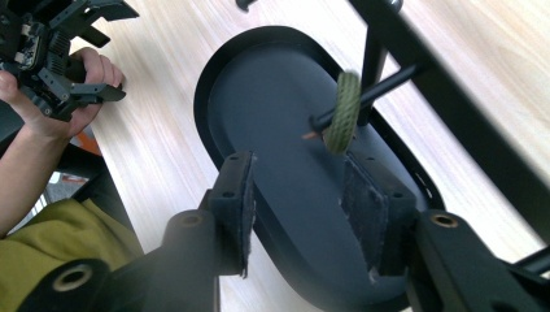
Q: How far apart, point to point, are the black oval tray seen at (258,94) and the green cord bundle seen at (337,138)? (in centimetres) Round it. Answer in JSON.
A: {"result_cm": 22}
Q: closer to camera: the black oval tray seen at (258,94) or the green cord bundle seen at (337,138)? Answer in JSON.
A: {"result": "green cord bundle"}
